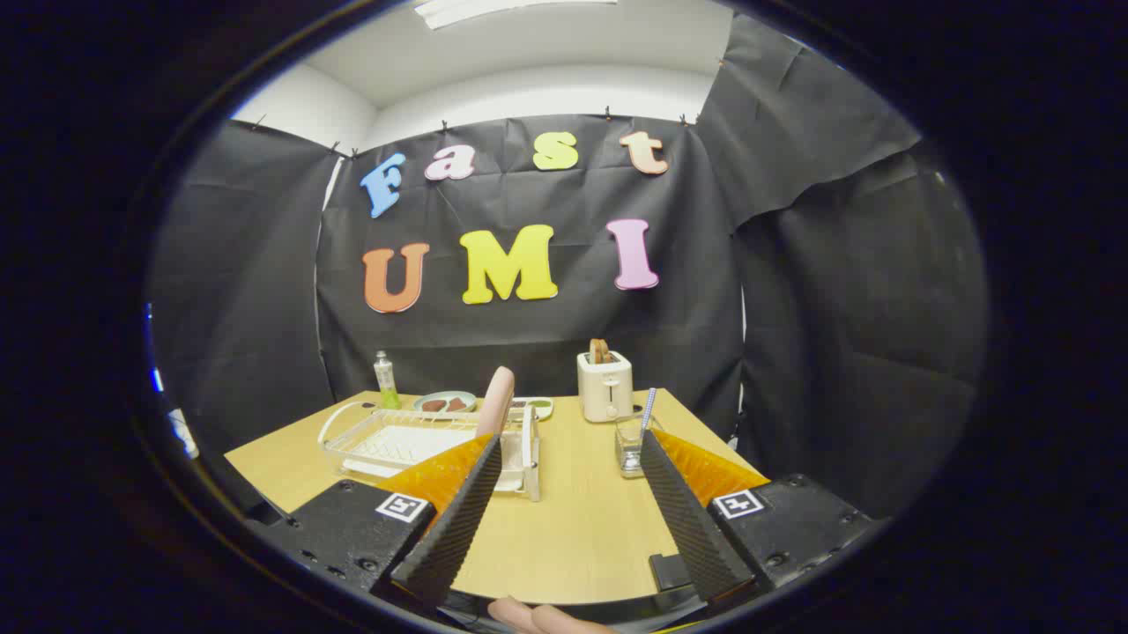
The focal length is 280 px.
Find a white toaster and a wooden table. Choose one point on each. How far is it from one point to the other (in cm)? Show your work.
White toaster: at (604, 388), depth ~ 67.9 cm
Wooden table: at (572, 528), depth ~ 28.4 cm
Offset across the image ~ 15.6 cm
Depth offset = 67.9 - 28.4 = 39.5 cm
Total distance = sqrt(offset across the image**2 + depth offset**2) = sqrt(15.6**2 + 39.5**2) = 42.5 cm
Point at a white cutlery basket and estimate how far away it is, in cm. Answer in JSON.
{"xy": [530, 458], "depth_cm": 38.5}
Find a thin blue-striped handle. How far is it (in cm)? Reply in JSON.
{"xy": [649, 408], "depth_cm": 51.3}
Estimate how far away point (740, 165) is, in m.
0.752
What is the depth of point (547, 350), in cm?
101.1
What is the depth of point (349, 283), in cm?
91.3
